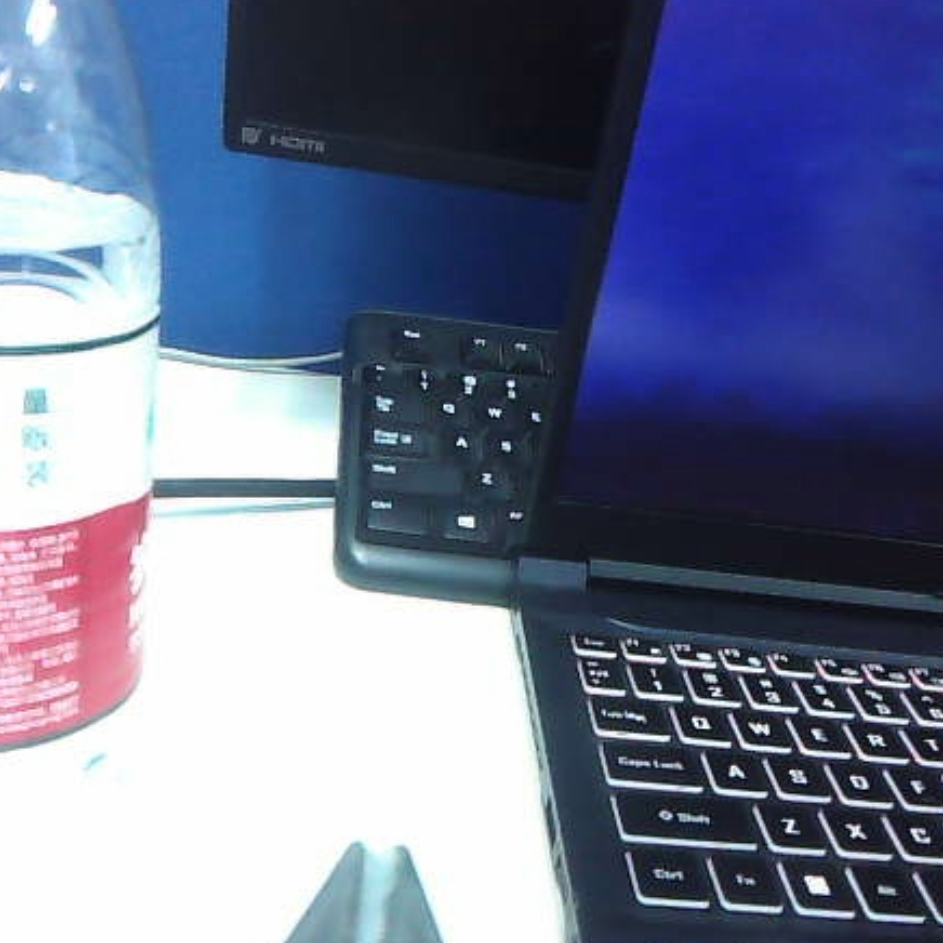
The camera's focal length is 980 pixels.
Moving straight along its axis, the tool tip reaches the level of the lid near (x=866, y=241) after 22.4 cm.
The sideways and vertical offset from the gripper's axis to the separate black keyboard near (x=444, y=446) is 0.5 cm left and 11.2 cm down.
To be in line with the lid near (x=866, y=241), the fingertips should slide 12.4 cm right.
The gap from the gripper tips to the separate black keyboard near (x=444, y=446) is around 31.2 cm.
